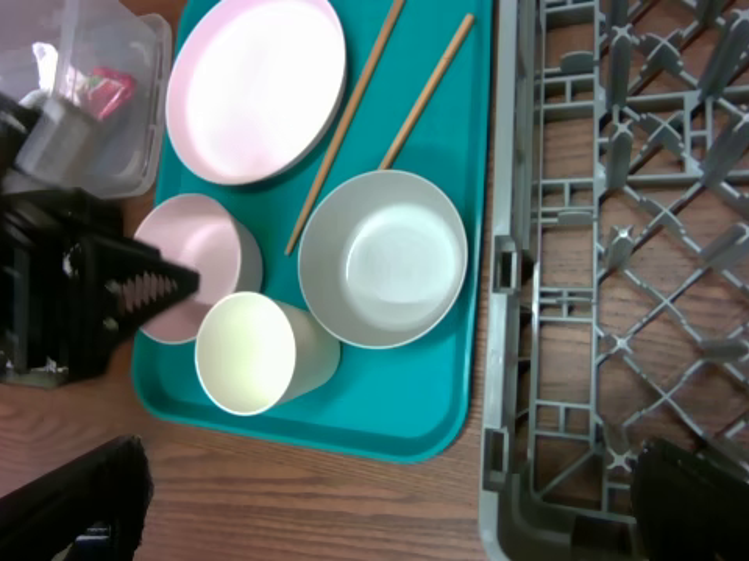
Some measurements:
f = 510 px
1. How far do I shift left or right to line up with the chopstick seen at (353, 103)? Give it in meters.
Left by 0.031 meters
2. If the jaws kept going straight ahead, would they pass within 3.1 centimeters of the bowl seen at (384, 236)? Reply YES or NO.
NO
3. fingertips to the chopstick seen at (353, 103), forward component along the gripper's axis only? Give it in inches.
13.9 inches
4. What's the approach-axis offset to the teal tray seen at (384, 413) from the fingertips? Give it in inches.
8.7 inches
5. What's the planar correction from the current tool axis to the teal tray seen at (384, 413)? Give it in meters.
Left by 0.004 meters, then down by 0.171 meters
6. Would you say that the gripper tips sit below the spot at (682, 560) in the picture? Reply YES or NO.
NO
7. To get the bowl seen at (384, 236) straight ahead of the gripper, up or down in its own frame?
Down
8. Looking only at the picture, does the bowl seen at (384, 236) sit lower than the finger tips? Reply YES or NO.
NO
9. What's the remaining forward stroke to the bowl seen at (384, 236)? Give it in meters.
0.286 meters
